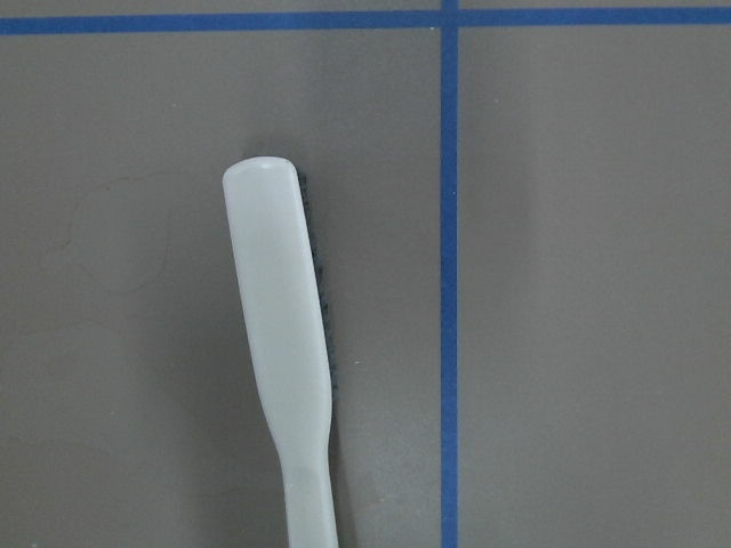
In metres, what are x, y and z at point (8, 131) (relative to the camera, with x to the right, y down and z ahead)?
(-0.219, -0.086, 0.321)

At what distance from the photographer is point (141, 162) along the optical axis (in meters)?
0.320

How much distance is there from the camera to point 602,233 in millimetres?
316

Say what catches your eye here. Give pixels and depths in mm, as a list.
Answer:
- brush (280, 344): 288 mm

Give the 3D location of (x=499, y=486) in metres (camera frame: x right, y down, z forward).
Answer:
(0.081, 0.131, 0.322)

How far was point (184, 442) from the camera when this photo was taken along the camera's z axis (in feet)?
1.068

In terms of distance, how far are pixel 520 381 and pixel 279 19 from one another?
26.2cm

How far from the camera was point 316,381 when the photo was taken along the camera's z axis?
0.293m

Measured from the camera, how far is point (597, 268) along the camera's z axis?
0.317 meters

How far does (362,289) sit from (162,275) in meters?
0.122

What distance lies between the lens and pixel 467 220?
31.8 centimetres

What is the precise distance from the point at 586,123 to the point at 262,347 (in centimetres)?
23.0

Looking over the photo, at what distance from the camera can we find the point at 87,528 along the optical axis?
0.328 meters

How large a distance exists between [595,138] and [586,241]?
6.1 centimetres

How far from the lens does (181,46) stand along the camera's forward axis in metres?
0.317
